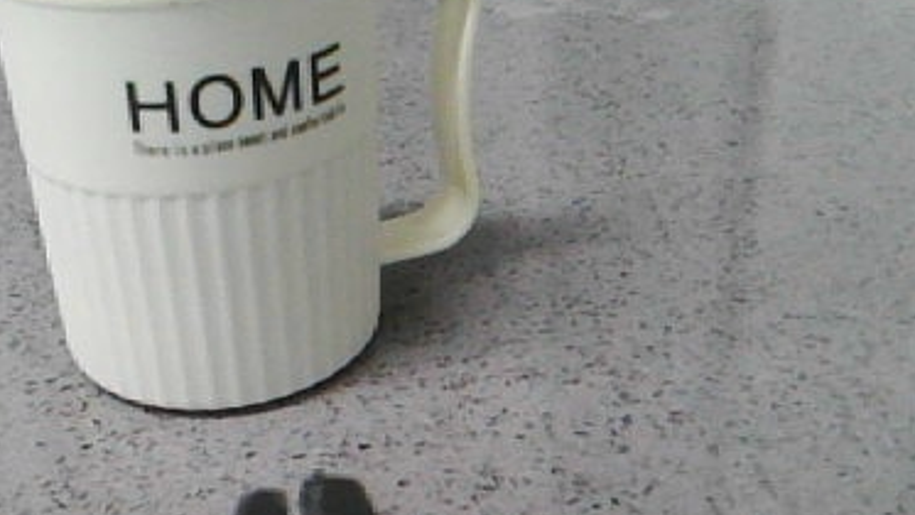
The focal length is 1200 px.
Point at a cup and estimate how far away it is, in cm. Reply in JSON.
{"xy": [212, 141], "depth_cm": 23.4}
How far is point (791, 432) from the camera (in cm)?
24.8
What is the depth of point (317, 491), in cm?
11.3
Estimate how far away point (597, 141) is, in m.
0.382
